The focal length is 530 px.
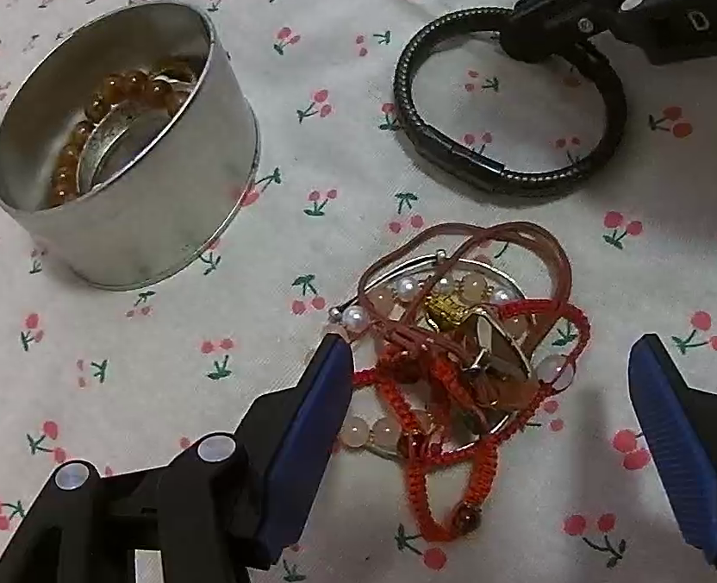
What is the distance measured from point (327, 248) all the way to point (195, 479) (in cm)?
9.8

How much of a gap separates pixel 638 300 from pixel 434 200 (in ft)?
0.231

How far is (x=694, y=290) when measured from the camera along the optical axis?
13.5 centimetres

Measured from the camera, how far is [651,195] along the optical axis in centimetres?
14.7

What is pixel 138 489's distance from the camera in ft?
0.282

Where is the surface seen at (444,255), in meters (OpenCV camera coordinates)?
(0.026, -0.011, 0.160)

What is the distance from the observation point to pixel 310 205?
173 mm

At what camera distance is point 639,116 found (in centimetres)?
15.6

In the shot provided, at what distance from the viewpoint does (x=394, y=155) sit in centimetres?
17.2

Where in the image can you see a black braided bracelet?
[508,114]

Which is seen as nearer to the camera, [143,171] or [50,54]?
[143,171]

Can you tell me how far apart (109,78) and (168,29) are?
0.031 meters

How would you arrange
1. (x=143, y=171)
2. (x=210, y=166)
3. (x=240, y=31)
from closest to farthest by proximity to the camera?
(x=143, y=171)
(x=210, y=166)
(x=240, y=31)

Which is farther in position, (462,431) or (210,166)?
(210,166)

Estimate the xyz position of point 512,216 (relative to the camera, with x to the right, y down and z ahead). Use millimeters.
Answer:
(48, -23, 159)

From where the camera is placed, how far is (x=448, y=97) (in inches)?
6.80

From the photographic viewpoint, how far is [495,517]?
13.1 centimetres

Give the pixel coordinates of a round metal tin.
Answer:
[125,157]

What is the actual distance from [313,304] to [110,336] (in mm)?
74
